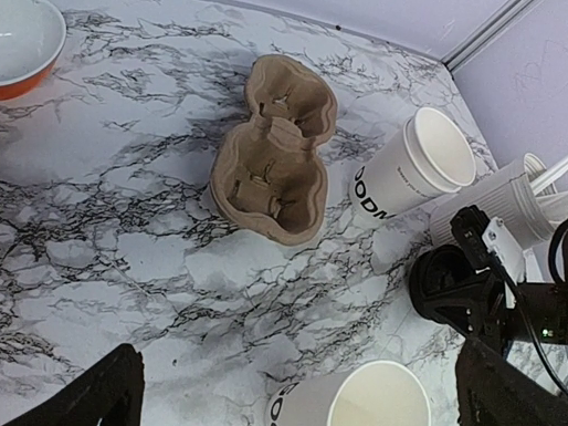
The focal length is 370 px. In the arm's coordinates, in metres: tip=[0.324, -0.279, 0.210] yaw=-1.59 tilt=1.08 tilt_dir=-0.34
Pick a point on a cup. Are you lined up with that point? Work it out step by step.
Cup: at (427, 163)
Where the gripper would land if it went straight down: (162, 370)
Offset right in the image ≈ 0.183 m
Offset up in the image ≈ 0.174 m
Image right, in the arm's axes = (cos(yaw), sin(yaw)) = (cos(-1.59), sin(-1.59)) = (-0.019, -1.000)
Image up, in the arm's axes = (-sin(yaw), cos(yaw)) = (1.000, -0.019)
Move = offset right · image right + offset up · image up = 0.183 · (-0.019, -1.000) + 0.174 · (1.000, -0.019) = (0.171, -0.186) m
Goal = tip + move = (0.324, -0.279) + (0.171, -0.186) = (0.495, -0.465) m
Distance to move = √(0.171² + (-0.186)²) = 0.253 m
Lined up (within 0.02 m)? 0.253 ≥ 0.02, so no
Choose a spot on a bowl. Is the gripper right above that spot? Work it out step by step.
Bowl: at (2, 43)
Where the gripper would land if it went straight down: (162, 370)
Offset right in the image ≈ -0.214 m
Offset up in the image ≈ 0.240 m
Image right, in the arm's axes = (cos(yaw), sin(yaw)) = (cos(-1.59), sin(-1.59)) = (-0.019, -1.000)
Image up, in the arm's axes = (-sin(yaw), cos(yaw)) = (1.000, -0.019)
Move = offset right · image right + offset up · image up = -0.214 · (-0.019, -1.000) + 0.240 · (1.000, -0.019) = (0.244, 0.209) m
Goal = tip + move = (0.324, -0.279) + (0.244, 0.209) = (0.568, -0.070) m
Distance to move = √(0.244² + 0.209²) = 0.321 m
Lined up (within 0.02 m)? 0.321 ≥ 0.02, so no
